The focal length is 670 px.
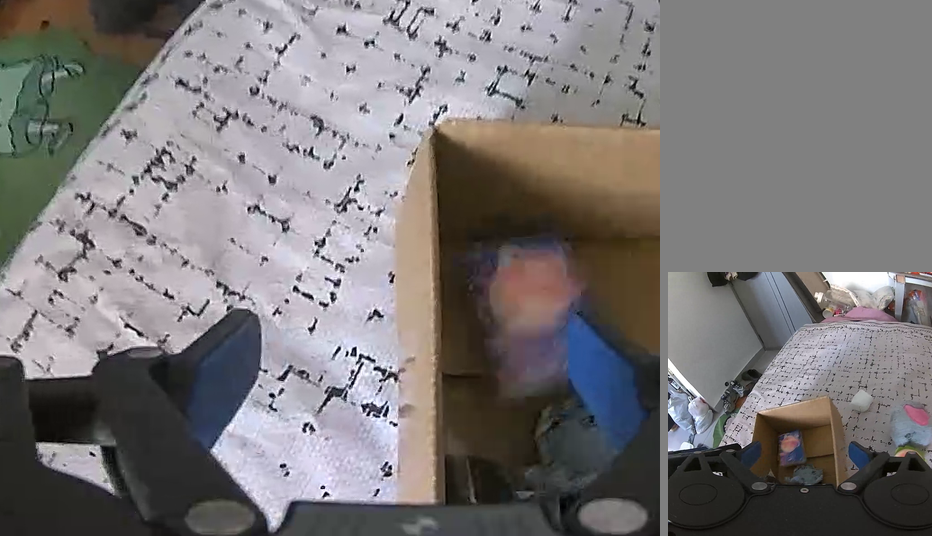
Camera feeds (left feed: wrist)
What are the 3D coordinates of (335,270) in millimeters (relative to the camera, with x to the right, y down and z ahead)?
(3, 1, 331)

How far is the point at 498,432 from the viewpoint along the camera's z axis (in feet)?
0.942

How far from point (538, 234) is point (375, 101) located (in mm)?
125

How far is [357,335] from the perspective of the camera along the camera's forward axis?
31.8 cm

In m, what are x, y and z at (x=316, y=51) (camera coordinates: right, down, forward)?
(-0.009, -0.127, 0.381)

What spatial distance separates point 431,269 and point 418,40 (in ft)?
0.710

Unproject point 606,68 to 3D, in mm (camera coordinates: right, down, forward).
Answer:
(169, -119, 372)

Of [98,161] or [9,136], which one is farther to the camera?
[9,136]

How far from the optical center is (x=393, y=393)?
306 millimetres

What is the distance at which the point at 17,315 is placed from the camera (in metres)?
0.310

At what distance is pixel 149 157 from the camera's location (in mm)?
346

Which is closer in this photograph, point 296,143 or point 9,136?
point 296,143

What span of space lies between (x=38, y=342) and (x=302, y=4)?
0.252 metres

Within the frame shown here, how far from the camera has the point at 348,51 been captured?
383mm

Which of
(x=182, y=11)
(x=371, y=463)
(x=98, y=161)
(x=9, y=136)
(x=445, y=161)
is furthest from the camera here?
(x=182, y=11)

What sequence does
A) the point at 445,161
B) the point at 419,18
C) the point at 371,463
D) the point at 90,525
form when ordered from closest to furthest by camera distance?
1. the point at 90,525
2. the point at 445,161
3. the point at 371,463
4. the point at 419,18

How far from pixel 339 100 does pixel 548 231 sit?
0.141 m

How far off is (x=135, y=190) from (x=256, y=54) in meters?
0.110

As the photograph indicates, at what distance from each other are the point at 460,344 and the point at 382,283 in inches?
2.02

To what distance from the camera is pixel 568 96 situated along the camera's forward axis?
0.363 meters

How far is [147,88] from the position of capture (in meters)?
0.370

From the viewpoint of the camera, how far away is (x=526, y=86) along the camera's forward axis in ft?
1.208

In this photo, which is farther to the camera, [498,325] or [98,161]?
[98,161]
